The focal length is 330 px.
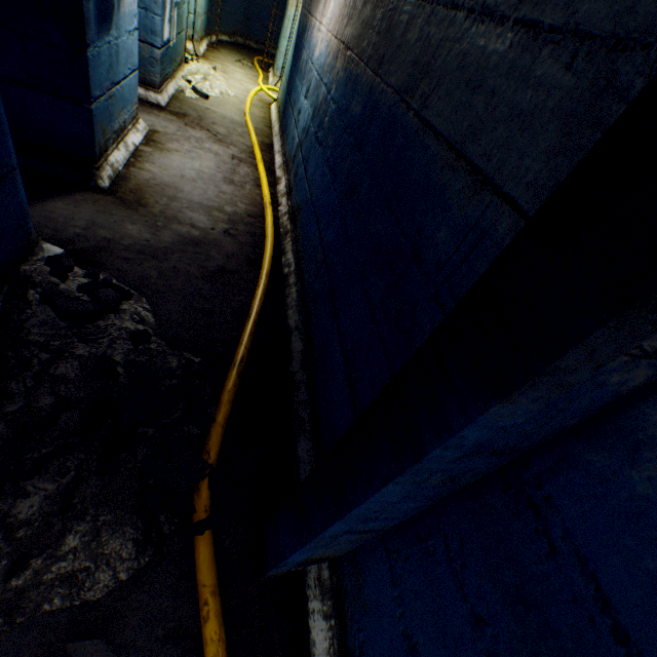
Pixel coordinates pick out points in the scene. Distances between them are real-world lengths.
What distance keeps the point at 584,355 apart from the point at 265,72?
10.7 metres

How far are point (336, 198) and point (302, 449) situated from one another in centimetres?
159

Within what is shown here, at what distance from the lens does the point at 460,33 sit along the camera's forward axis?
119 centimetres

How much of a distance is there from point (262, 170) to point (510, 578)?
4.47 m

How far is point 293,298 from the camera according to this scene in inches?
104

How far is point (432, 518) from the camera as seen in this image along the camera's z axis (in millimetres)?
939

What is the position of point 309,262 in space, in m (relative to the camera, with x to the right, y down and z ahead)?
(-0.15, -0.51, 2.54)

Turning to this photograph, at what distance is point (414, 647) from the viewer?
3.04ft

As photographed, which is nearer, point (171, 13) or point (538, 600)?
point (538, 600)

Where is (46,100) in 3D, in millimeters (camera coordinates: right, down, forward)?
(-2039, -1653, 2377)

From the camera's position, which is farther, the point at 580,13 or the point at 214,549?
the point at 214,549

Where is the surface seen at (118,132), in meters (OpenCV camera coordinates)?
(-2.00, -1.86, 3.12)

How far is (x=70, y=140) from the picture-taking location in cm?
257

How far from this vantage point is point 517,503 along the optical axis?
2.35 ft

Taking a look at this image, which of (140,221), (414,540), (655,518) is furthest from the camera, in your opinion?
(140,221)

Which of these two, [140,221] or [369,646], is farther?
[140,221]

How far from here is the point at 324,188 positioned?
2467mm

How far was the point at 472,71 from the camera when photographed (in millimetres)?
1089

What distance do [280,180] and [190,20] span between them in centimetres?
575

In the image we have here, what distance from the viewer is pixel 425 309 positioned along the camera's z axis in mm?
1121

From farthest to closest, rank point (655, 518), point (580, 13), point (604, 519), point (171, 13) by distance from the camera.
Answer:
1. point (171, 13)
2. point (580, 13)
3. point (604, 519)
4. point (655, 518)

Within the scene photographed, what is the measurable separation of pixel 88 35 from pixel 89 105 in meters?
0.42

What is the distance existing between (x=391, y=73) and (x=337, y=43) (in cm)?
162
